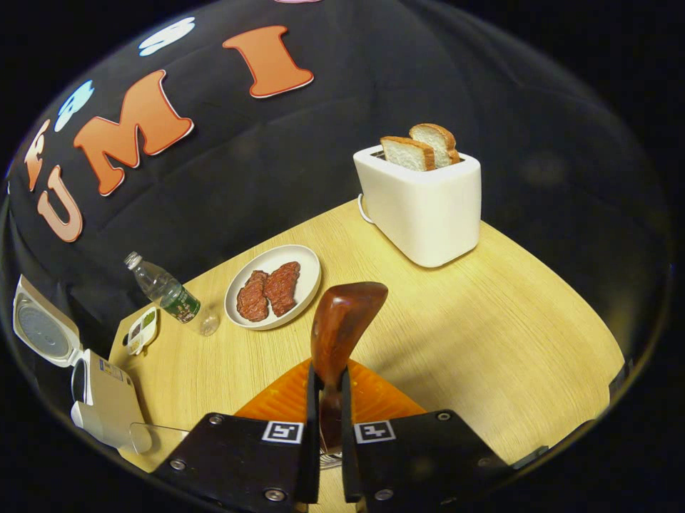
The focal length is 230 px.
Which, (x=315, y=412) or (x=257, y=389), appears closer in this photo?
(x=315, y=412)

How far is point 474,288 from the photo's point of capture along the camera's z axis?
27.9 centimetres

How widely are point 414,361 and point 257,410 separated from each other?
0.677 feet

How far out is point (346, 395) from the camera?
0.297 ft

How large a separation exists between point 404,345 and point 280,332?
18.8 centimetres

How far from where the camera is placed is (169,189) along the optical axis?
17.84 inches

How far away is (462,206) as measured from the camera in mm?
257

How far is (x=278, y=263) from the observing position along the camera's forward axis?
45.9 cm

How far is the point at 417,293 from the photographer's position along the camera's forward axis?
309 mm

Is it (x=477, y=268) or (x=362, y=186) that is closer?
(x=477, y=268)

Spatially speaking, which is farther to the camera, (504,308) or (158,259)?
(158,259)

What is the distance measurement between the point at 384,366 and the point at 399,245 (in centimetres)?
21.2

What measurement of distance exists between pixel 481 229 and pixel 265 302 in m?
0.413

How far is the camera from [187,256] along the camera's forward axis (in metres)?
0.589

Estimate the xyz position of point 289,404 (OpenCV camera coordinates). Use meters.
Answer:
(-0.023, 0.076, 0.082)

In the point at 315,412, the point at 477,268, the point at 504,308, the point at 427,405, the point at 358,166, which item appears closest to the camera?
the point at 315,412

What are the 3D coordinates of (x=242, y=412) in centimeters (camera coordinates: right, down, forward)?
(-4.1, 7.6, 7.0)

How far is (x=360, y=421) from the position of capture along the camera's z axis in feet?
0.231

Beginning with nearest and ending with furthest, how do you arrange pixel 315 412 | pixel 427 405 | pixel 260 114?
pixel 315 412 < pixel 427 405 < pixel 260 114

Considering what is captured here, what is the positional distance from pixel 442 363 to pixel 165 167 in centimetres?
72.3

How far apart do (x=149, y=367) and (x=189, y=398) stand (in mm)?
207

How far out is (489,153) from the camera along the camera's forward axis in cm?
54.4

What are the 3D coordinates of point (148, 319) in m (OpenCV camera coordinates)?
(-0.559, 0.206, 0.460)
